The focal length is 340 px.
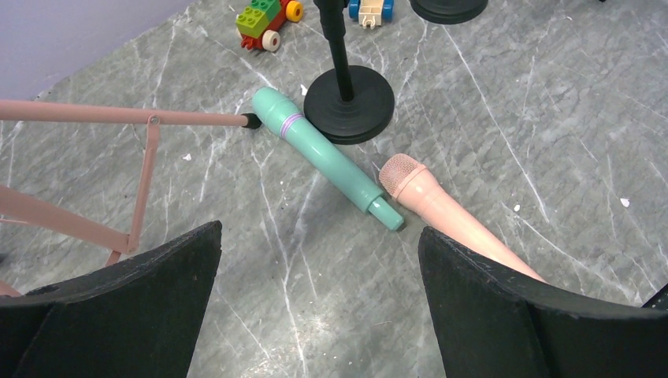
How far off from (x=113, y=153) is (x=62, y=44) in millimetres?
210

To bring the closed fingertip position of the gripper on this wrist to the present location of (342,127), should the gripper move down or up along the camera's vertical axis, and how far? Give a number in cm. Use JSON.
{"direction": "up", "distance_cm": 9.4}

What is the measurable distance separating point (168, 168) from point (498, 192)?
40.1 cm

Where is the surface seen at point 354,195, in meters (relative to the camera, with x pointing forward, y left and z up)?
(0.363, -0.022, -0.005)

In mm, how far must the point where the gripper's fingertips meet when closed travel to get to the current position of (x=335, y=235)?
228

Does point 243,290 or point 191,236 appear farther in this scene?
point 243,290

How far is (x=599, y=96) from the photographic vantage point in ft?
1.310

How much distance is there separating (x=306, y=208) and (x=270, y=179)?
0.060m

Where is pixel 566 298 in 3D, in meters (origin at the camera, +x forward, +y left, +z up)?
(0.074, -0.051, -0.023)

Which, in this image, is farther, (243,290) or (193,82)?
(193,82)

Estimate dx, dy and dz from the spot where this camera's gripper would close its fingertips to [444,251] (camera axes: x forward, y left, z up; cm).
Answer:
(-3.5, -4.4, -0.3)

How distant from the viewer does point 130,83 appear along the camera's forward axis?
0.512m

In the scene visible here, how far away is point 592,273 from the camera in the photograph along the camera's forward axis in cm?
32.5

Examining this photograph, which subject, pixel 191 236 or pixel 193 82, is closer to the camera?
pixel 191 236

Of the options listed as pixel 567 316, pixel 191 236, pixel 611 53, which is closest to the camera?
pixel 567 316

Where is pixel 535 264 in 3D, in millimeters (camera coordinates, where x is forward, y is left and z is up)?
(336, -201, -73)

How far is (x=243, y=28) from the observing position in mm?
467

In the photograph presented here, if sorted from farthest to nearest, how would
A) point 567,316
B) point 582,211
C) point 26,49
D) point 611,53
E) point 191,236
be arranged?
1. point 26,49
2. point 611,53
3. point 582,211
4. point 191,236
5. point 567,316

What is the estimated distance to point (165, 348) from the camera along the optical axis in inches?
3.94

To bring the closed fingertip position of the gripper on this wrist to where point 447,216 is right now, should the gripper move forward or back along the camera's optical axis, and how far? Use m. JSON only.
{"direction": "forward", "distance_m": 0.181}

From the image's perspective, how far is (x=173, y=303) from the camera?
0.105 metres

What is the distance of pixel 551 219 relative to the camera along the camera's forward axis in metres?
0.351

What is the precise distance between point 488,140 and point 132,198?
44.3 cm

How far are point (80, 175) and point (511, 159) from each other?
54.8 cm

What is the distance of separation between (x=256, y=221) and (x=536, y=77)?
387mm

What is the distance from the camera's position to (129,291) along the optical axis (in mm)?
82

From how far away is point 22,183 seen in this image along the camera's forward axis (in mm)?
462
